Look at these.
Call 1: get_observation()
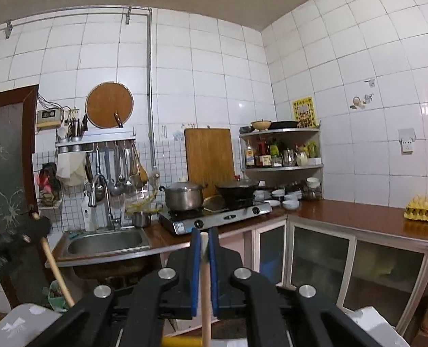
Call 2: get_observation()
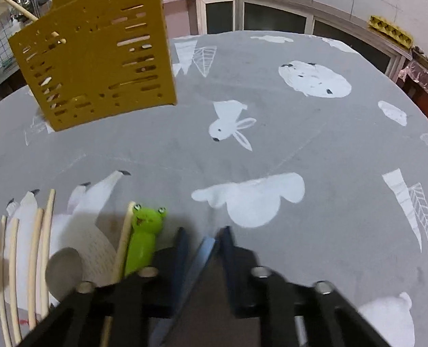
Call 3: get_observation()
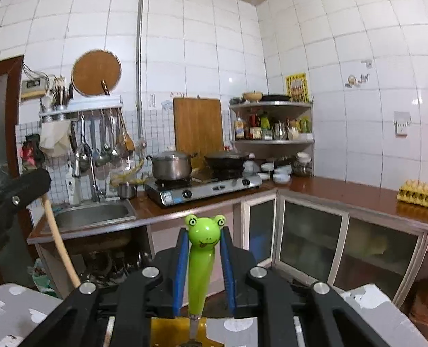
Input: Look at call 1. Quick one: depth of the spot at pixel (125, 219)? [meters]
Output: About 1.37 m.
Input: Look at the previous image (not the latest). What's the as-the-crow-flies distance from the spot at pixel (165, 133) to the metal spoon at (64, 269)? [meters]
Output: Estimated: 0.14 m.
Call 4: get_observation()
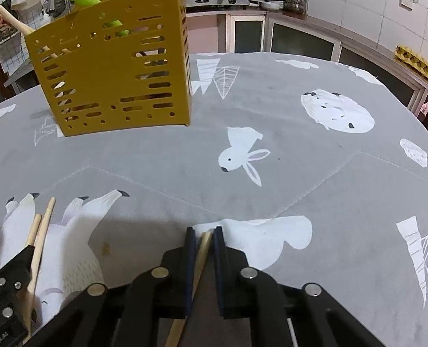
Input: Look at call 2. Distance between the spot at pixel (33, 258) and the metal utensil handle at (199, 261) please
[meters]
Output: Roughly 0.13 m.
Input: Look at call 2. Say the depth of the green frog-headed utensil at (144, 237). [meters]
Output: 0.11 m, roughly.
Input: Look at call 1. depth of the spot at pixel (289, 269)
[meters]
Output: It's roughly 1.39 m from the lens.
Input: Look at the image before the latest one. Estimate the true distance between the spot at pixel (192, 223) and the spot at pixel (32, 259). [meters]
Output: approx 1.77 m
